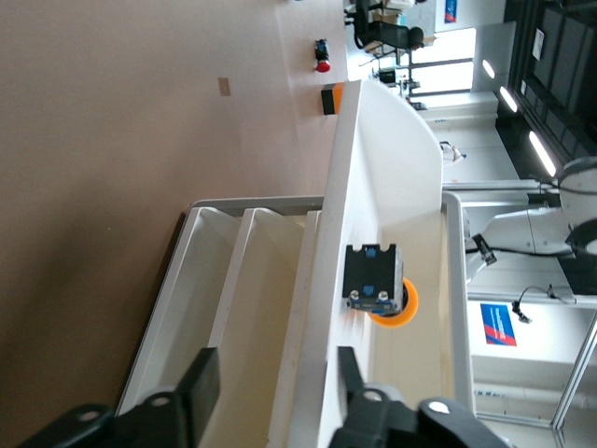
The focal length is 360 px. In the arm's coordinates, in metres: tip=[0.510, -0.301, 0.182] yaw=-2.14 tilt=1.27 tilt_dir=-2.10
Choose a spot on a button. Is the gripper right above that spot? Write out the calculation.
Button: at (378, 286)
Where the gripper would land: (278, 364)
Error right in the image ~ 0.057 m
Error up in the image ~ 0.027 m
Image right, in the arm's axes = (cos(yaw), sin(yaw)) = (cos(-2.14), sin(-2.14)) = (-0.539, -0.842)
Image up, in the arm's axes = (-sin(yaw), cos(yaw)) = (0.842, -0.539)
Move = error right * image right + error up * image up = 0.057 * (-0.539, -0.842) + 0.027 * (0.842, -0.539) = (-0.008, -0.063) m
Goal = tip + move = (0.510, -0.301) + (-0.008, -0.063) = (0.502, -0.364) m
Length of the move = sqrt((-0.008)**2 + (-0.063)**2) = 0.064 m
Lined up (within 0.02 m)? 0.064 >= 0.02, so no
